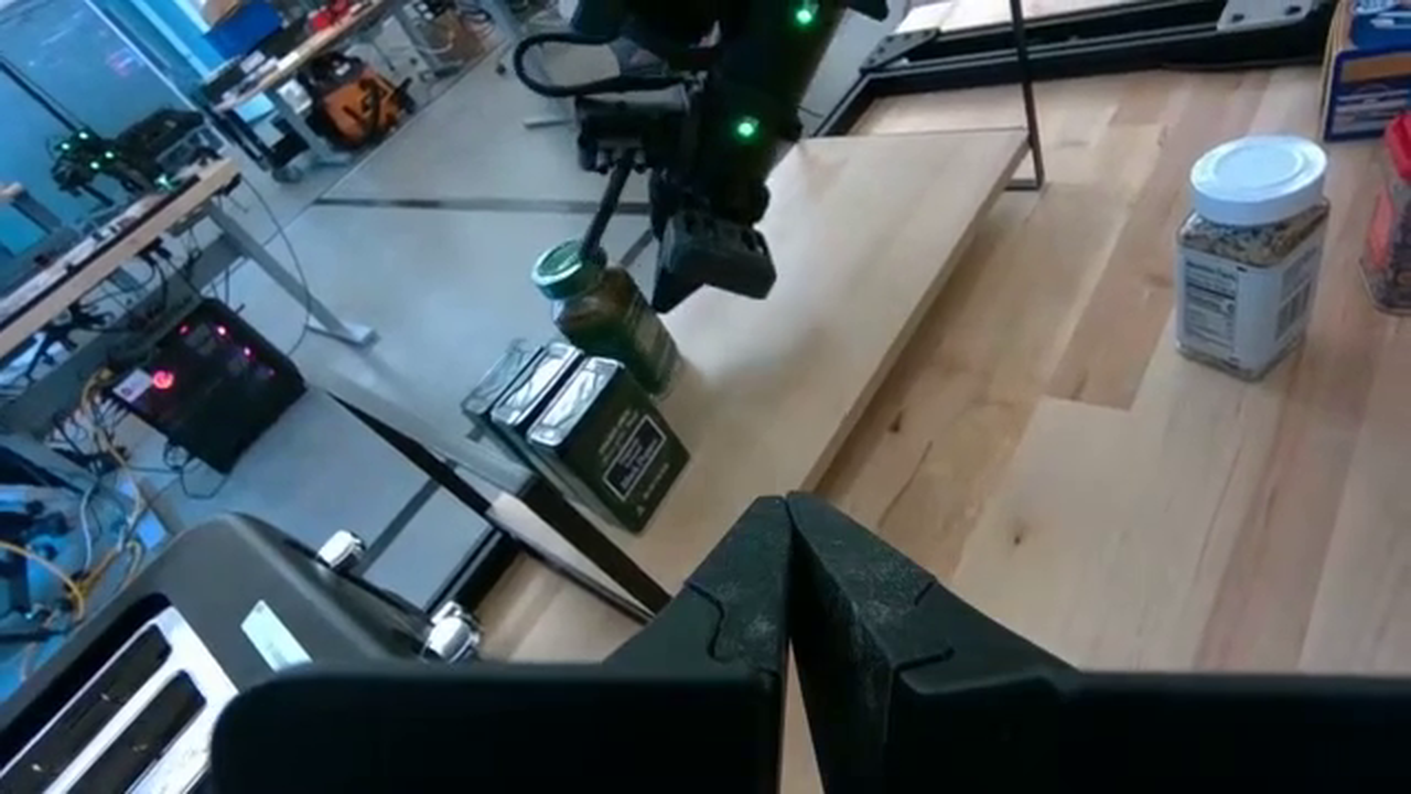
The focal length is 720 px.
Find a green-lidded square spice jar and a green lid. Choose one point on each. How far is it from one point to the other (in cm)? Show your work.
Green-lidded square spice jar: at (605, 440), depth ≈ 36.3 cm
Green lid: at (565, 274), depth ≈ 40.0 cm
Gap in the image plane ≈ 9.5 cm
Depth gap = 40.0 − 36.3 = 3.7 cm
Distance = √(gap in the image plane² + depth gap²) = √(9.5² + 3.7²) = 10.2 cm
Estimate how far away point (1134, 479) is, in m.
0.34
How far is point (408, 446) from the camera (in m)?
0.42
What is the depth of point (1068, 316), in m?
0.42
